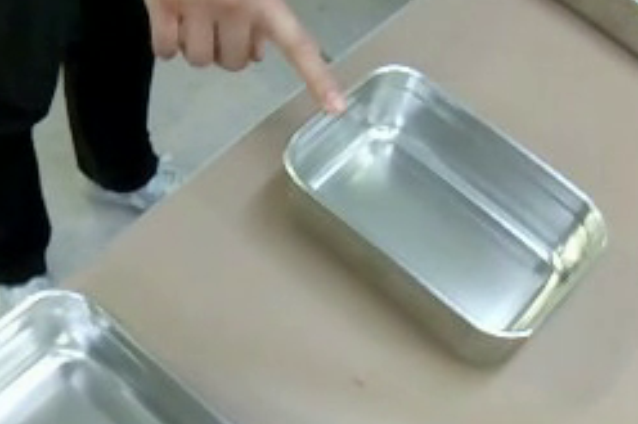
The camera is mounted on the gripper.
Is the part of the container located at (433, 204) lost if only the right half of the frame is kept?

No

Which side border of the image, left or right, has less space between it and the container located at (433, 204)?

Right

